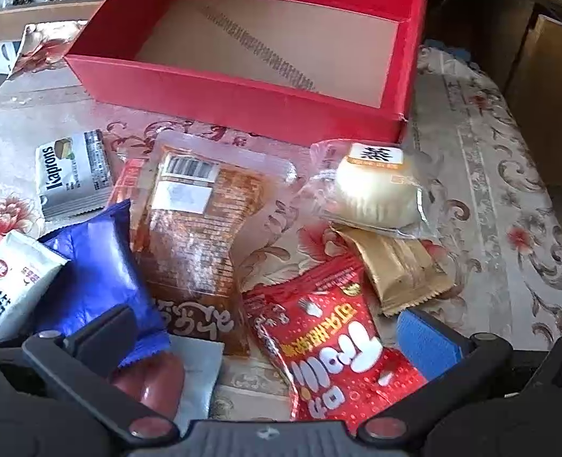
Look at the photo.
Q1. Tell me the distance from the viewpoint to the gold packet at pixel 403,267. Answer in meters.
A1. about 0.235 m

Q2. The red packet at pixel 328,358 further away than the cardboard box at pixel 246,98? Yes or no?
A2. no

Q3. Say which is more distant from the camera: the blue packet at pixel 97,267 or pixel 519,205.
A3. pixel 519,205

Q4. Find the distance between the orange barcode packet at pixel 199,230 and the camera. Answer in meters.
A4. about 0.213 m

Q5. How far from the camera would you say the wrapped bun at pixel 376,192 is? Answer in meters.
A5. about 0.234 m

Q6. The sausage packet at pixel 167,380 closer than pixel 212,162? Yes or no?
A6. yes

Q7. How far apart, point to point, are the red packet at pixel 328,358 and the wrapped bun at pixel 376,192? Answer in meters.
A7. about 0.101 m

